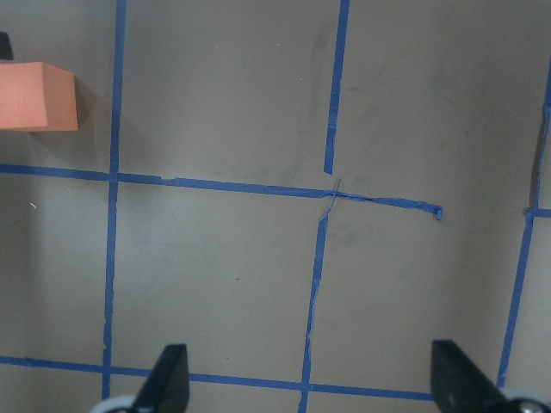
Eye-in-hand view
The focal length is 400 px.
### Please report the left/right offset of the orange block from the gripper. Measure in mm.
Estimate: 246 mm to the left.

### Report the orange block's offset above or below the gripper's aim line in the end effector's frame. Measure in mm.
Roughly 147 mm up.

### If the gripper moves 550 mm in the direction it points, is it still short of the orange block, or not?
no

